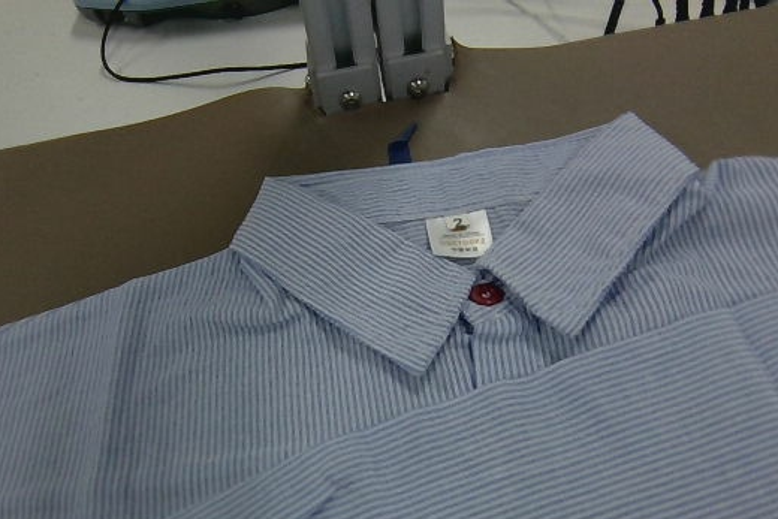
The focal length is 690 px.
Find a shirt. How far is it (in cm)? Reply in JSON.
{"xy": [60, 430], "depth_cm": 25.9}
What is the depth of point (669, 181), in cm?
26.9
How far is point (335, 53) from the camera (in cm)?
31.6
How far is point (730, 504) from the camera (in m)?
0.21
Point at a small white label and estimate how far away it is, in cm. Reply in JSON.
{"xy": [458, 235], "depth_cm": 28.6}
